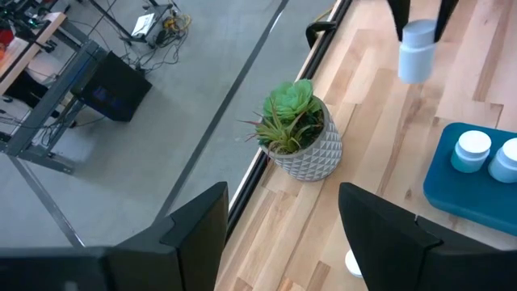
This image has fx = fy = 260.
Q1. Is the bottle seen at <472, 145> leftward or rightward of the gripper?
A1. Right

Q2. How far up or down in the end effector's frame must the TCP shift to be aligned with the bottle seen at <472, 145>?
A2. Down: 6.5 centimetres

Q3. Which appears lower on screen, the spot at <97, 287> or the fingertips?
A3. The spot at <97, 287>

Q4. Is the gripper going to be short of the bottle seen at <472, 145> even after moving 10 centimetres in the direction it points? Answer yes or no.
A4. Yes

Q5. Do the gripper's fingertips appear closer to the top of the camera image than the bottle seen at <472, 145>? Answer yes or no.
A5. No

